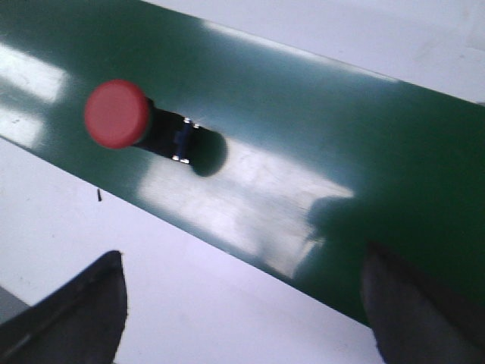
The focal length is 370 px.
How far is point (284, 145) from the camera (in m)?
0.251
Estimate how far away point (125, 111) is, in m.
0.179
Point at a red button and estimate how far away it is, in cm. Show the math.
Location: (117, 111)
Edges: (116, 80), (116, 148)
Span in the image = 148 - 80 = 68 px
Actual span: about 3.3 cm
Depth = focal length * actual span / span in the image = 370 * 3.3 / 68 = 18.0 cm
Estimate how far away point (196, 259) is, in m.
0.335
